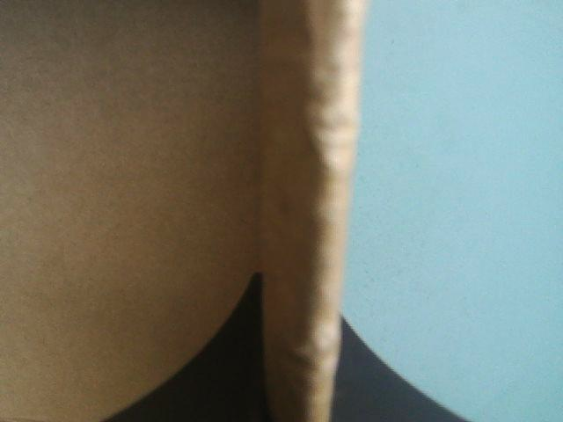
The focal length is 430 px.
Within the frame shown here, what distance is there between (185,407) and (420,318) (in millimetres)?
356

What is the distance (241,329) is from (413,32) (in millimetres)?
409

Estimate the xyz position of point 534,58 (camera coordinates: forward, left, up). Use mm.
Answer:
(447, -259, 135)

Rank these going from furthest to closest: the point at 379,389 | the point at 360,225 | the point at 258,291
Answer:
the point at 360,225, the point at 258,291, the point at 379,389

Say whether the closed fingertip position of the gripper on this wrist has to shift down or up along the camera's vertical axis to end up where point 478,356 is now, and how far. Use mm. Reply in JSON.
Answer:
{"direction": "down", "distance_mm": 113}

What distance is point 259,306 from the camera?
98 mm

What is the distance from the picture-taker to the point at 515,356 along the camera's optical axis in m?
0.390

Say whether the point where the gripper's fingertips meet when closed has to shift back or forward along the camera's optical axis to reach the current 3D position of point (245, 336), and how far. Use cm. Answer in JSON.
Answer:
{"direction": "back", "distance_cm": 3.7}

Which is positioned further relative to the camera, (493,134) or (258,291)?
(493,134)

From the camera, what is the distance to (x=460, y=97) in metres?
0.425

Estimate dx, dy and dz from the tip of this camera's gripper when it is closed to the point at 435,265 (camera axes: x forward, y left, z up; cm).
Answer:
(26.9, -13.7, -3.5)

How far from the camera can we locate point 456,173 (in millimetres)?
410

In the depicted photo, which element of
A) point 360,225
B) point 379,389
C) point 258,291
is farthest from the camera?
point 360,225

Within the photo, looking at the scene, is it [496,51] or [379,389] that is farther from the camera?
[496,51]

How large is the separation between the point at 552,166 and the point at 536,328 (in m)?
0.156

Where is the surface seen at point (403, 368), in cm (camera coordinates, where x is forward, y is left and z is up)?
(37.0, -10.4, -15.1)

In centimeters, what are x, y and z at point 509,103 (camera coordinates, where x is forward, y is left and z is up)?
(43.3, -22.6, 8.6)

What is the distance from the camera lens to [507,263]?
0.404 metres

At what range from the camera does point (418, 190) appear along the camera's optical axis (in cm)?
40.1

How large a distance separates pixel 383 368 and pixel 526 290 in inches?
15.52

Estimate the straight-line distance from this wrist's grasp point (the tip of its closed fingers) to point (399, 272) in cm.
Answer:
28.5

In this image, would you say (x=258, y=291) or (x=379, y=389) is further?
(x=258, y=291)

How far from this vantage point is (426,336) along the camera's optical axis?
1.243 ft

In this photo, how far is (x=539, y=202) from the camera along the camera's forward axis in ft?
1.381

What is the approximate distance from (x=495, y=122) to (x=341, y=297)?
230 mm

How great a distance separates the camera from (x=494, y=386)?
0.382 meters

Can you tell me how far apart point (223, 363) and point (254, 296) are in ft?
0.088
